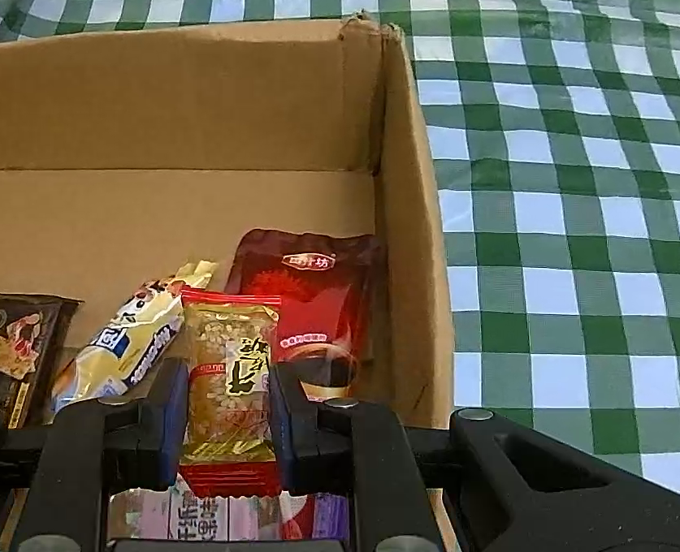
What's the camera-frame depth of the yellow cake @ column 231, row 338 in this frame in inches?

5.6 inches

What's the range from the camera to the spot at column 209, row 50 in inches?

11.8 inches

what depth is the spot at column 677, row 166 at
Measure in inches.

15.7 inches

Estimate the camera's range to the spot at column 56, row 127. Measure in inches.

13.4 inches

